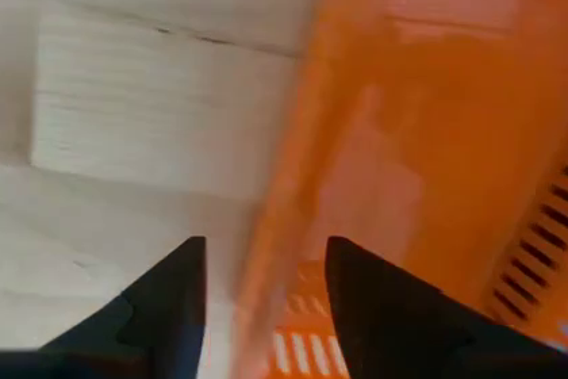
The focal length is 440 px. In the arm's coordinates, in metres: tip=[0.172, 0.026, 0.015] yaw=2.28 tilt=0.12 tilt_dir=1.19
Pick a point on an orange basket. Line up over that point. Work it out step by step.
Orange basket: at (474, 144)
Going straight down, the gripper lands at: (260, 184)
Offset right in the image ≈ 0.069 m
Offset up in the image ≈ 0.013 m
Image right, in the arm's axes = (cos(yaw), sin(yaw)) = (cos(2.28), sin(2.28)) = (-0.651, 0.759)
Image up, in the arm's axes = (-sin(yaw), cos(yaw)) = (-0.759, -0.651)
Move = offset right × image right + offset up × image up = 0.069 × (-0.651, 0.759) + 0.013 × (-0.759, -0.651) = (-0.055, 0.044) m
Target = tip + move = (0.172, 0.026) + (-0.055, 0.044) = (0.117, 0.070) m
Distance to move = √((-0.055)² + 0.044²) = 0.070 m
Lined up already (within 0.02 m)? 0.070 ≥ 0.02, so no
